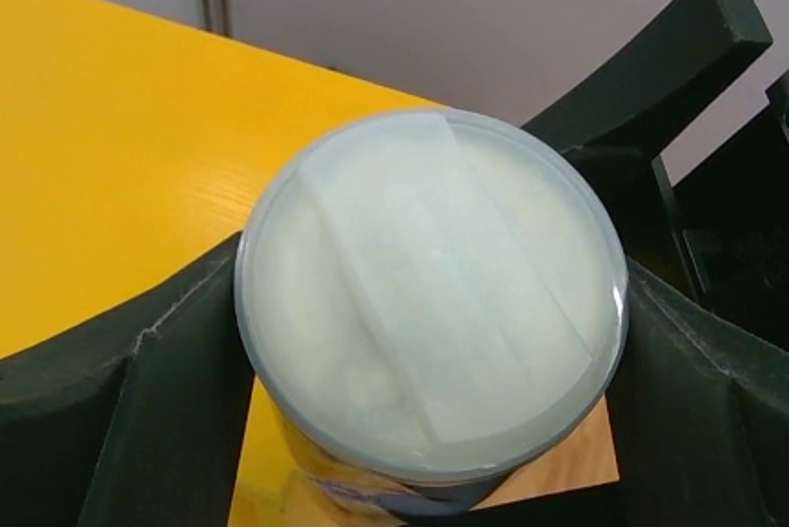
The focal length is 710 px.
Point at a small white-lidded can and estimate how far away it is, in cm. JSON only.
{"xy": [432, 276], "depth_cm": 11.5}
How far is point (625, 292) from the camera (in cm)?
12.1
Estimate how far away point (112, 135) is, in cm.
37.5
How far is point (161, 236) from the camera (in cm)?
33.7
